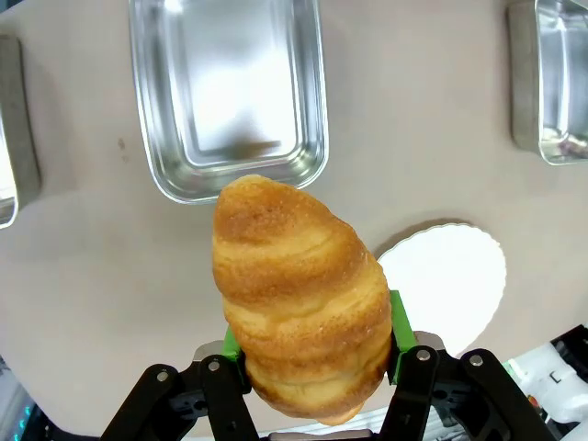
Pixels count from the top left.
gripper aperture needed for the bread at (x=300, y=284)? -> Looks like 5.2 centimeters.
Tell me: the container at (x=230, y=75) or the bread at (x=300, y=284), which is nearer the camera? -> The bread is nearer the lens.
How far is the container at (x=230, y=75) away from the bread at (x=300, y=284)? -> 21.3 centimeters
